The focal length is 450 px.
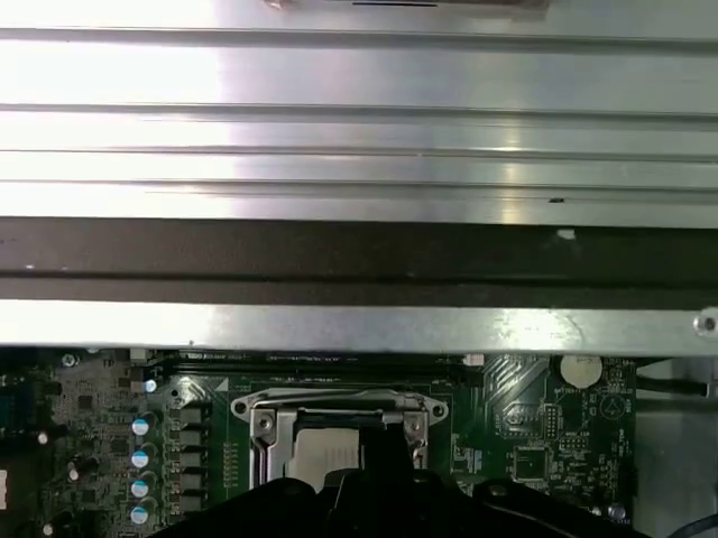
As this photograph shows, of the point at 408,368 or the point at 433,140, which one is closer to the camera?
the point at 408,368

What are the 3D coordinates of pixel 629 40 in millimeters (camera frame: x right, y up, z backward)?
(145, 124, -234)

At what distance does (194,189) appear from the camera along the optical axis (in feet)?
0.786

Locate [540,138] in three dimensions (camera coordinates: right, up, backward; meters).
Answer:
(0.099, 0.073, -0.238)

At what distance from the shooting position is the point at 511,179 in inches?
9.40

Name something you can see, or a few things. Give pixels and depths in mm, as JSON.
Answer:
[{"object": "cpu", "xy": [323, 456], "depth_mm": 204}]

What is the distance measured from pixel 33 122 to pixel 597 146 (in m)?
0.303

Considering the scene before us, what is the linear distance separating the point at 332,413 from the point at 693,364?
0.190m

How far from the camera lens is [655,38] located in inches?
9.18

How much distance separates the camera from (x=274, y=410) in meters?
0.207

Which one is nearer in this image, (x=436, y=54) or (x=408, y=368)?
(x=408, y=368)

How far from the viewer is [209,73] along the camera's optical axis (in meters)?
0.233

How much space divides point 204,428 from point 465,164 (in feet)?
0.616

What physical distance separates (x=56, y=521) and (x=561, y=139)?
313 mm

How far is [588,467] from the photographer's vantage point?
21.4 cm

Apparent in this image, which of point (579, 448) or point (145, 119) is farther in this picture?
point (145, 119)

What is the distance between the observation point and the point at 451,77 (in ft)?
0.770

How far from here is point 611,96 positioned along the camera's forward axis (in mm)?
236
